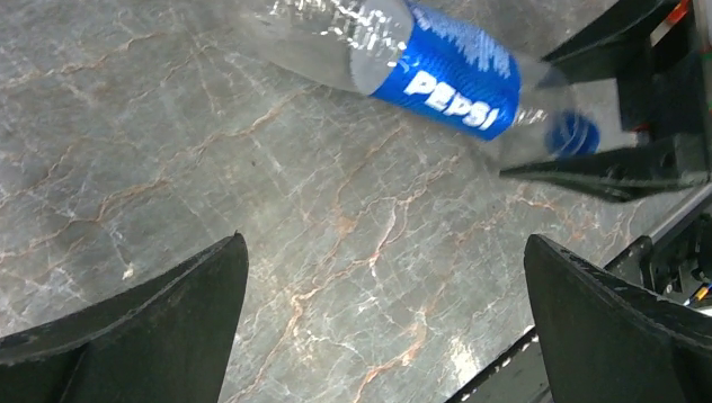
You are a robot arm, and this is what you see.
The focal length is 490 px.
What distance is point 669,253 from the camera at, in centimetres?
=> Looks like 43.3 cm.
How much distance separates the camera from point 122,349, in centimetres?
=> I'd estimate 8.3 cm.
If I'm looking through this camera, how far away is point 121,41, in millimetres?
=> Around 208 mm.
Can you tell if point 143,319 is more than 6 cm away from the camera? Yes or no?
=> yes
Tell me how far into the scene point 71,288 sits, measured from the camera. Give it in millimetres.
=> Roughly 205 mm.
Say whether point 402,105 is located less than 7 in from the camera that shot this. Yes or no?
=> no
